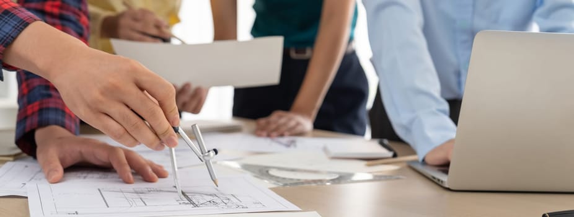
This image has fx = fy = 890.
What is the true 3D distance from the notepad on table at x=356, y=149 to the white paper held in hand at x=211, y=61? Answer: 0.33 meters
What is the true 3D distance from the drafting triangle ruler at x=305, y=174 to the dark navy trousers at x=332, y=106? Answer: 0.87 meters
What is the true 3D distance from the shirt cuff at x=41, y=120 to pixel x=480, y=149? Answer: 0.67 meters
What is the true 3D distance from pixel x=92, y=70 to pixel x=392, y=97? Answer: 0.65 meters
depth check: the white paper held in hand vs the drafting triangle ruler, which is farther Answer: The white paper held in hand
